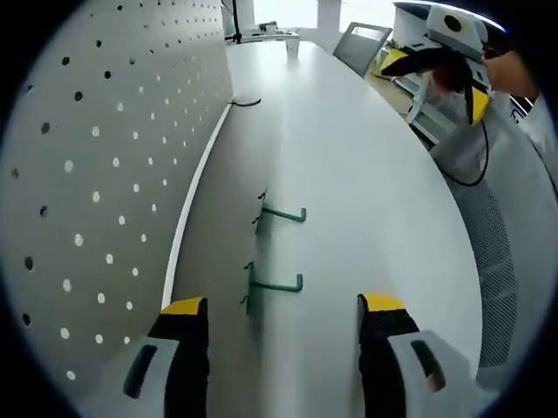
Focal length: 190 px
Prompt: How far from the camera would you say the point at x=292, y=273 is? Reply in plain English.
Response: 143 millimeters, roughly.

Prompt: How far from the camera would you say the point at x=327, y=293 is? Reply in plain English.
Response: 134 millimeters, roughly.

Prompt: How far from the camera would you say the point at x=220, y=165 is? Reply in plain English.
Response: 209 millimeters, roughly.

